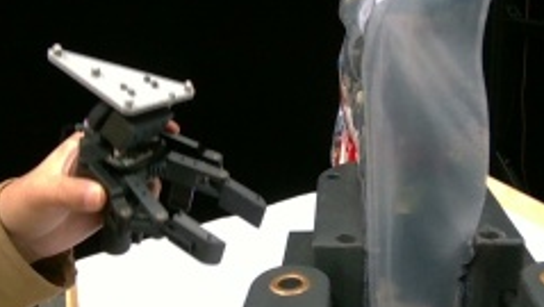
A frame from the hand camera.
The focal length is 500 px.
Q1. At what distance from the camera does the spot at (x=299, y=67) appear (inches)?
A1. Estimated at 54.7 in.

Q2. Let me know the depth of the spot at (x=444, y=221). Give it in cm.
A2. About 7.2 cm.

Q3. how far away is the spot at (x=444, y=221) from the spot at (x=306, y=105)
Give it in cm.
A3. About 136.8 cm, straight-line.

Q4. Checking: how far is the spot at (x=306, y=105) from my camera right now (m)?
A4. 1.430 m from the camera.

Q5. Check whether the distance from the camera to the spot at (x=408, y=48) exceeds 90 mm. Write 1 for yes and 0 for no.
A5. 0

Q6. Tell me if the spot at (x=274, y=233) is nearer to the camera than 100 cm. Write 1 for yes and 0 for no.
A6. 1

